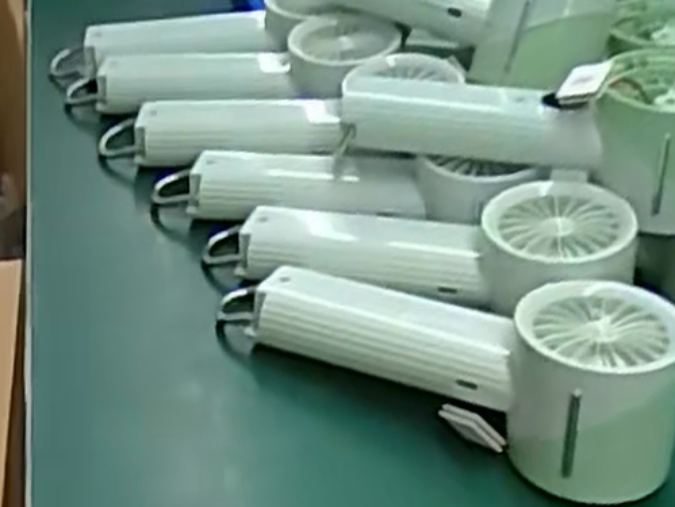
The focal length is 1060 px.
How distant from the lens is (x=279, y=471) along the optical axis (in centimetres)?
40.5

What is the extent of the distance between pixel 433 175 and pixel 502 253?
0.062 m

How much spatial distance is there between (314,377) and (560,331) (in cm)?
10.8

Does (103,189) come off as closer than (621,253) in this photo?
No

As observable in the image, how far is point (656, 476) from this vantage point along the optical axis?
390mm

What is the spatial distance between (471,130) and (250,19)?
22.7cm

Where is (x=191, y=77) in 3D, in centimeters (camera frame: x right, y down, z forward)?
(-8.3, -10.0, 59.8)

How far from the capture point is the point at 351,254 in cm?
47.5

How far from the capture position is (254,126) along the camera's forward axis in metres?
0.558

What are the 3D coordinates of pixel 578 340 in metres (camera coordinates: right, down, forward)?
(0.088, 0.032, 0.389)

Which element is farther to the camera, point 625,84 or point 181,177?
point 181,177

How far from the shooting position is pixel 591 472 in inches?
15.19

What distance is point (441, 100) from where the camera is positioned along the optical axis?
0.479 meters

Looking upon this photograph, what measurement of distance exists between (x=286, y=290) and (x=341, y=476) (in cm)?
8.6

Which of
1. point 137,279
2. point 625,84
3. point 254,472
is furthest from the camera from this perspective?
point 137,279

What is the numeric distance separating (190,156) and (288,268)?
4.49 inches

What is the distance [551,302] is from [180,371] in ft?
0.509

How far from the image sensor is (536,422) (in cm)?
38.8

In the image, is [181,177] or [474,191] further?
[181,177]

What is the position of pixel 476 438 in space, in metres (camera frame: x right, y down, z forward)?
(0.054, 0.071, 0.411)

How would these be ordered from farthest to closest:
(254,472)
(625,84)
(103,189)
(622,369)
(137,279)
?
(103,189) → (137,279) → (625,84) → (254,472) → (622,369)

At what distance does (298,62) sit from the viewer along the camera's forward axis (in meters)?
0.577

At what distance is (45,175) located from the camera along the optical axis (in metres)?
0.582
